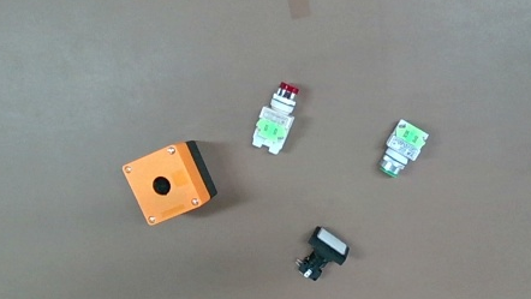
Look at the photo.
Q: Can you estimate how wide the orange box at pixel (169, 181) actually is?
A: about 8.7 cm
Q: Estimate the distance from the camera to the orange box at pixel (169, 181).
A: about 53.1 cm
